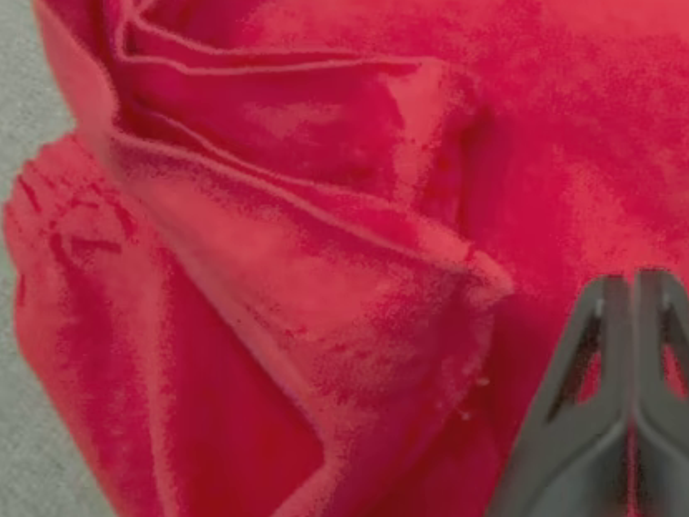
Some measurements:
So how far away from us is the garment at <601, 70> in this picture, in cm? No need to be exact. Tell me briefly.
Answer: Along the camera's viewing axis, the garment at <601, 70> is 11 cm out.
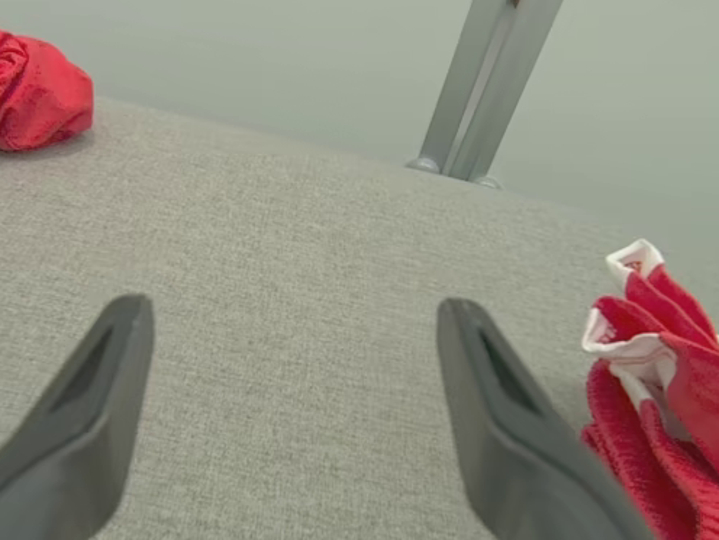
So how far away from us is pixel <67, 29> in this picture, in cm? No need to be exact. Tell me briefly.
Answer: Along the camera's viewing axis, pixel <67, 29> is 71 cm out.
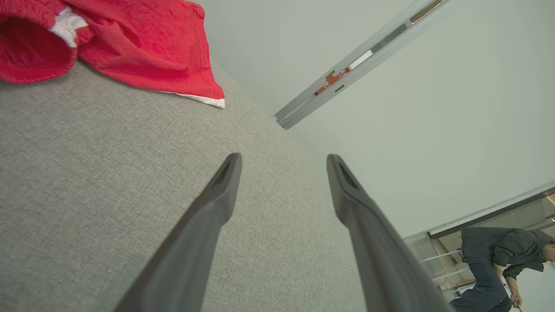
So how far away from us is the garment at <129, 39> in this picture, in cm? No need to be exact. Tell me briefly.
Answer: Along the camera's viewing axis, the garment at <129, 39> is 21 cm out.
